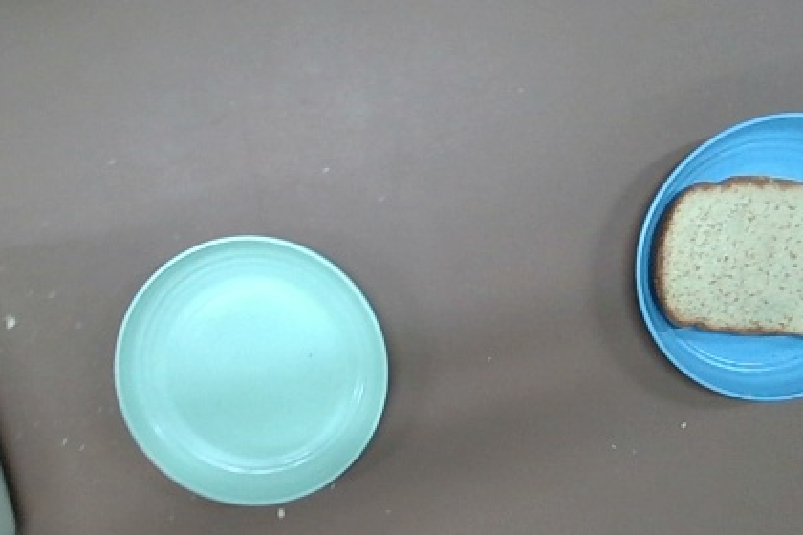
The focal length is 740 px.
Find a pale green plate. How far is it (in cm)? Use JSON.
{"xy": [251, 363], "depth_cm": 55.1}
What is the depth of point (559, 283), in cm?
53.9
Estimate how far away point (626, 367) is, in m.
0.548
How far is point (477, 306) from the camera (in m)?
0.544
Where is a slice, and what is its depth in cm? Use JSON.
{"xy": [756, 256], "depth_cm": 51.0}
